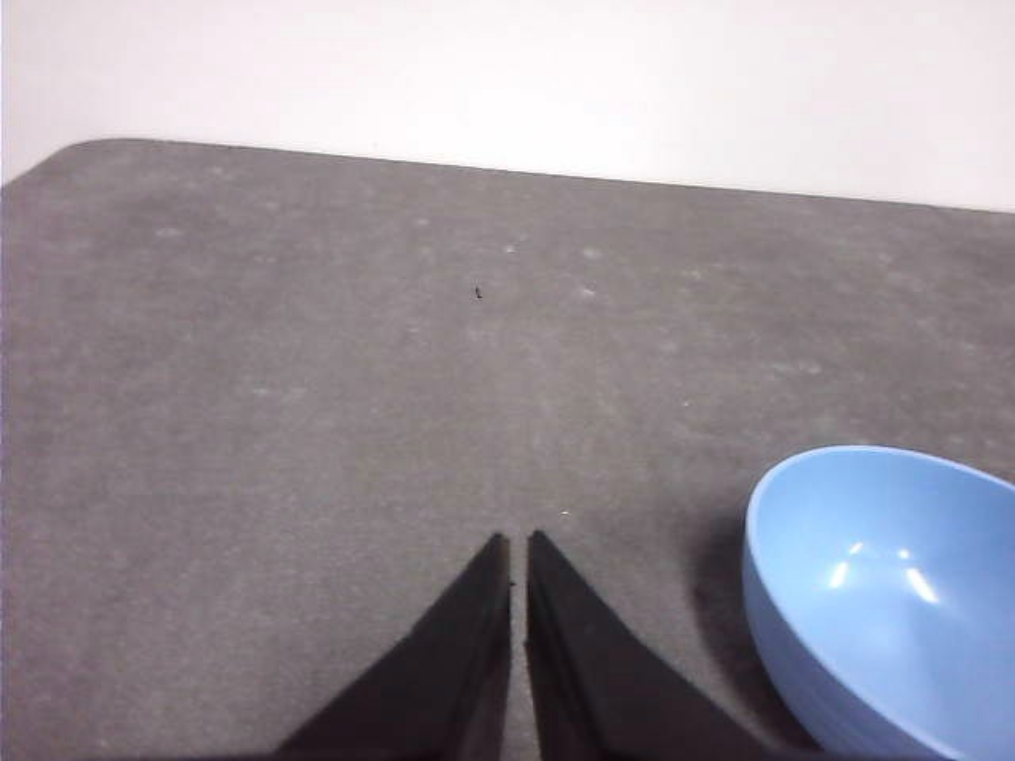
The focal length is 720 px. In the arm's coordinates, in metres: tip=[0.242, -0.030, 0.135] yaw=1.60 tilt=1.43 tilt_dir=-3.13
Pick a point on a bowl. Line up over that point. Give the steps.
Bowl: at (879, 547)
Spot straight below the gripper: below the image
Offset right in the image: about 0.150 m
Offset up in the image: about 0.121 m
Image right, in the arm's axes = (cos(yaw), sin(yaw)) = (cos(1.60), sin(1.60)) = (-0.029, 1.000)
Image up, in the arm's axes = (-sin(yaw), cos(yaw)) = (-1.000, -0.029)
Move = offset right * image right + offset up * image up = 0.150 * (-0.029, 1.000) + 0.121 * (-1.000, -0.029) = (-0.125, 0.146) m
New position = tip + move = (0.242, -0.030) + (-0.125, 0.146) = (0.117, 0.116) m
Distance to move = sqrt((-0.125)^2 + 0.146^2) = 0.192 m
Lined up already (within 0.02 m)? 0.192 >= 0.02, so no
